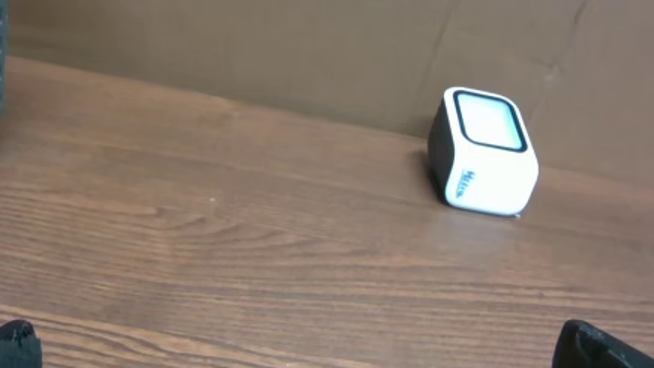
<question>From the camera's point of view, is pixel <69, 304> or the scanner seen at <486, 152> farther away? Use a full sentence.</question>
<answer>In this photo, of the scanner seen at <486, 152> and pixel <69, 304>, the more distant one is the scanner seen at <486, 152>.</answer>
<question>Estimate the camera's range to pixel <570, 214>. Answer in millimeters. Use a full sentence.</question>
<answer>The scene depth at pixel <570, 214> is 559 mm.</answer>
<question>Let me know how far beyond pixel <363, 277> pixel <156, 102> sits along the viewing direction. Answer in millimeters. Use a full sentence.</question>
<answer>The depth of pixel <156, 102> minus the depth of pixel <363, 277> comes out to 169 mm.</answer>
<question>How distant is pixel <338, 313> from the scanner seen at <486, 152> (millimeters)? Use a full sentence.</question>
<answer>The scanner seen at <486, 152> and pixel <338, 313> are 241 mm apart.</answer>
